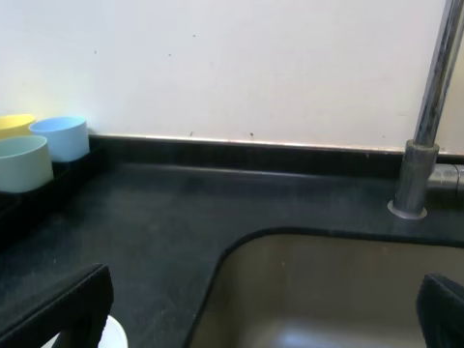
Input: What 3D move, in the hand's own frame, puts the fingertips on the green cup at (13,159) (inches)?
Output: 11.9 in to the left, 3.2 in down, 10.0 in forward
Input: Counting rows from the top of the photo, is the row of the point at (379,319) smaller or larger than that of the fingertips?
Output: larger
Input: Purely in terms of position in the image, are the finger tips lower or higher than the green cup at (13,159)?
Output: lower
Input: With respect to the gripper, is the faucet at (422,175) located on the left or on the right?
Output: right
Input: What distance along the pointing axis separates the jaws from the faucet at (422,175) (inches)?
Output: 10.1 in
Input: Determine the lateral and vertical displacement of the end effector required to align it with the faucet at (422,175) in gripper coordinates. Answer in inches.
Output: 6.9 in to the right, 3.9 in down
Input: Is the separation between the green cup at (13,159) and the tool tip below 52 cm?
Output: yep
